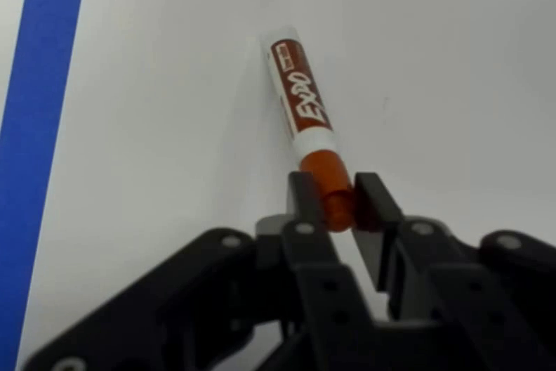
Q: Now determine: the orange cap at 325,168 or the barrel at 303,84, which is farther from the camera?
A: the barrel
